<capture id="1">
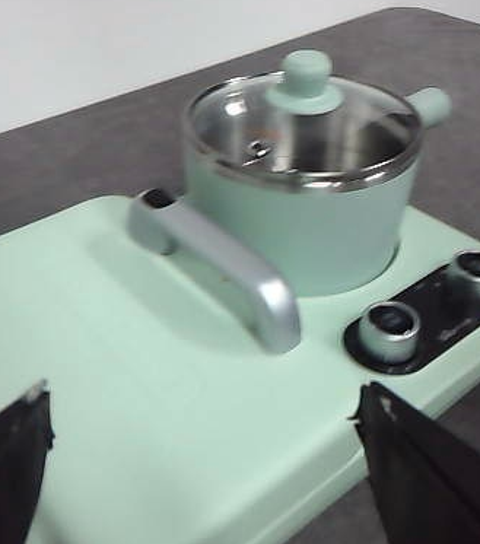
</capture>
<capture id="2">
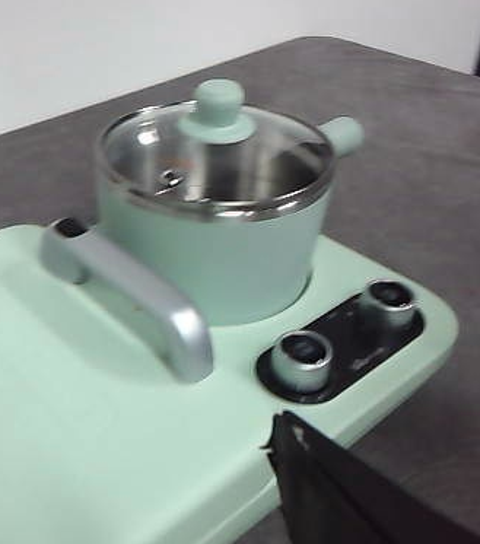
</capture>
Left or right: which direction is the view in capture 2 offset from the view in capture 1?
Right.
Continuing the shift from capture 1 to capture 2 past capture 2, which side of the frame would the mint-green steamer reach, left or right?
Left.
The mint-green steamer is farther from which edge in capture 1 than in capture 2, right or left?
Left.
